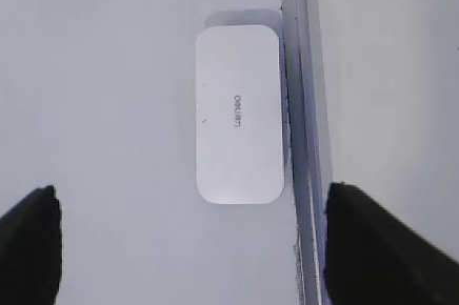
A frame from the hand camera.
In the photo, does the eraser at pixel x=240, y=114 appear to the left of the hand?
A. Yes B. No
B
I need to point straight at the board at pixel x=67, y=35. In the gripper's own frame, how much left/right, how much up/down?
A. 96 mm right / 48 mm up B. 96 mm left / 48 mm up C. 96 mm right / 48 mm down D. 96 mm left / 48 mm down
D
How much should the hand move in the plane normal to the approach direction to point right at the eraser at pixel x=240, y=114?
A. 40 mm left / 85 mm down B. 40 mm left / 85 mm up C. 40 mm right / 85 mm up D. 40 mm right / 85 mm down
D
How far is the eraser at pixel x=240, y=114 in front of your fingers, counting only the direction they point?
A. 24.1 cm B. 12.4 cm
A
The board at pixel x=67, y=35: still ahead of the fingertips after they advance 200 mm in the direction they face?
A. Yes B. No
A
